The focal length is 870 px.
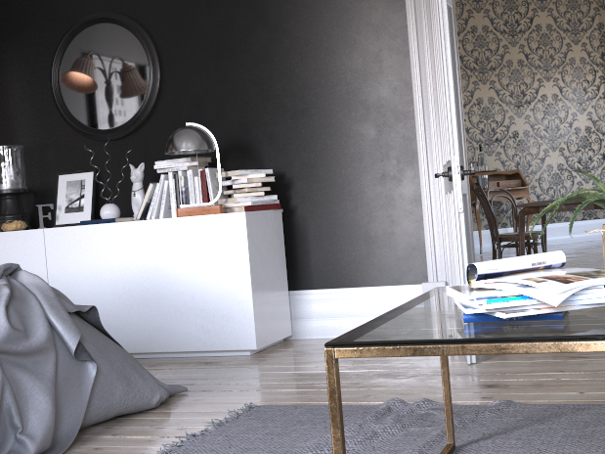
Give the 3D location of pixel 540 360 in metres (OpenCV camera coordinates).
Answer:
(1.21, 0.68, 4.37)

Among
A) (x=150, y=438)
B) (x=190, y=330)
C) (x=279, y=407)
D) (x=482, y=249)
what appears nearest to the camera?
(x=150, y=438)

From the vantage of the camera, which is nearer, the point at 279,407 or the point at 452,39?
the point at 279,407

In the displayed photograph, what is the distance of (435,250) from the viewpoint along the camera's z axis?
551 cm

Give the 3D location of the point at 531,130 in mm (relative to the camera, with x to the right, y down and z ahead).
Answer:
(3563, -1500, 13285)

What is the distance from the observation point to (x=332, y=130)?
5.74m

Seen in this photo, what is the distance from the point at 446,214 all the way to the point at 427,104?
716 millimetres

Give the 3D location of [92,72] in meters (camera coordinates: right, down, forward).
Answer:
(-1.52, -1.12, 6.38)

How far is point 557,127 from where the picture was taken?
1338 cm

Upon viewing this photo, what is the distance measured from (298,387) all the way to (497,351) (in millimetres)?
2557

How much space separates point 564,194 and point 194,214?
366 inches

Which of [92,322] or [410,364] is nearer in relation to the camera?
[92,322]

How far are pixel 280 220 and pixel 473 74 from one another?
320 inches

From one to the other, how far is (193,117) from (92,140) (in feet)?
2.76

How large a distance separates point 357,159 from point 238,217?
92 centimetres

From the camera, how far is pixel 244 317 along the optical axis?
5319 mm

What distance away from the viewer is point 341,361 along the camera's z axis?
4878mm

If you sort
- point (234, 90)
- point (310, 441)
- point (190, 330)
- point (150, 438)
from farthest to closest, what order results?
1. point (234, 90)
2. point (190, 330)
3. point (150, 438)
4. point (310, 441)

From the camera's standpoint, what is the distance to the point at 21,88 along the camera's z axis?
6657 millimetres

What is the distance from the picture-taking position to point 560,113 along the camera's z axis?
13392 mm

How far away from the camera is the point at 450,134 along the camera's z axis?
14.4 ft

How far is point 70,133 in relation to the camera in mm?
6511
